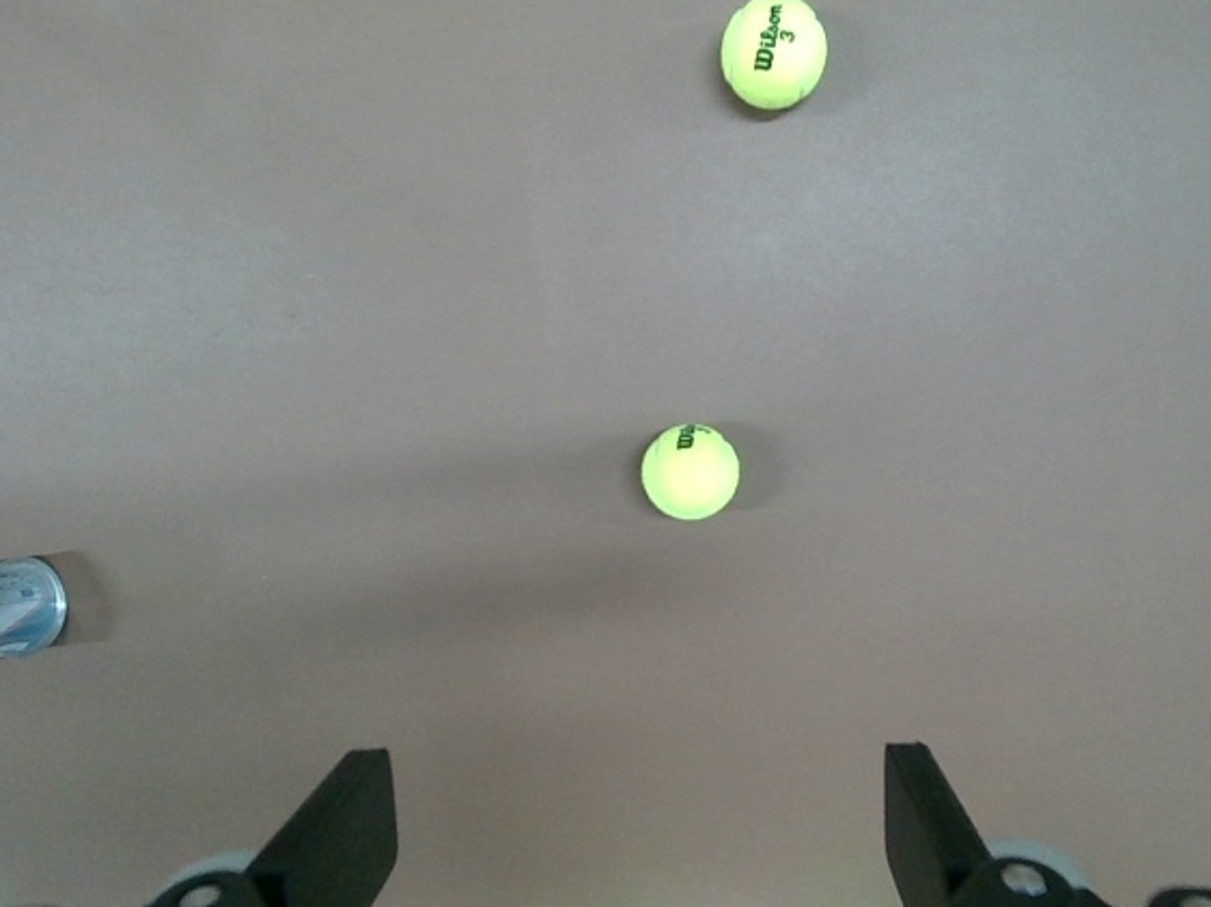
Estimate the tennis ball located at (772, 37)'s real width, not how big it looks in the image. Report lengths in cm. Digits only.
6.6
farther from camera: the can or the tennis ball located at (772, 37)?
can
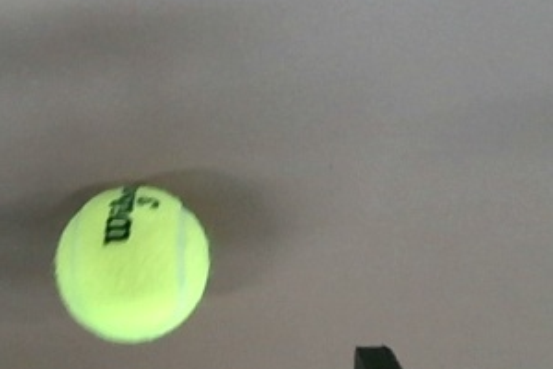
Estimate the nearer-to-base tennis ball's real width, not how big it looks in the image. Report lengths in cm. Digits only.
6.5
